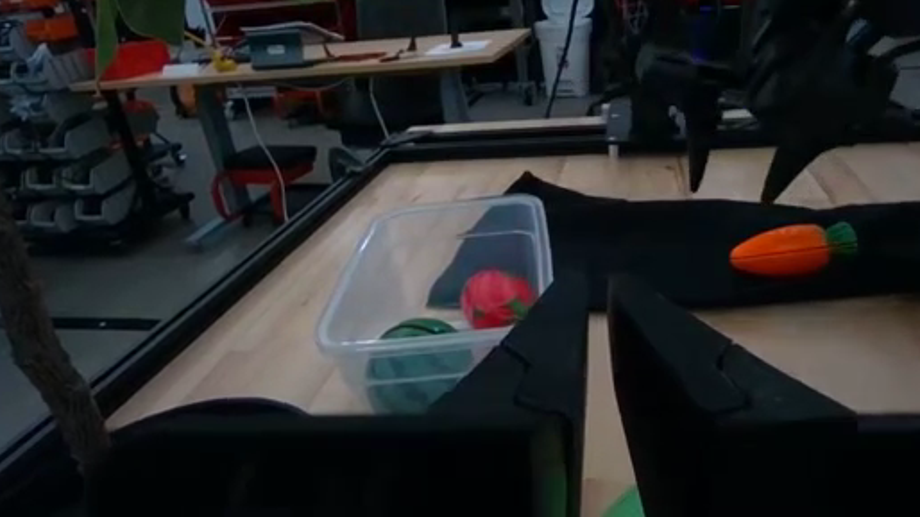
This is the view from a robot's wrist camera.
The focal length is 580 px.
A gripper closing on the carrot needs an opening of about 39 mm.
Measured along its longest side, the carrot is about 93 mm.
